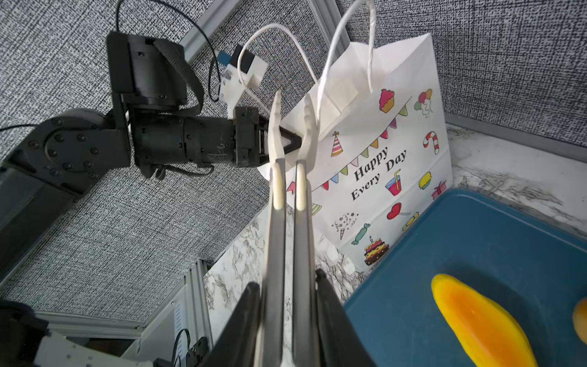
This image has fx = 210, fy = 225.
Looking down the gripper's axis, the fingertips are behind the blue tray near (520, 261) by 13.7 centimetres.
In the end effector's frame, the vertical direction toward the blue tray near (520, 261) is down.
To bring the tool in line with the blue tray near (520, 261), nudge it right.
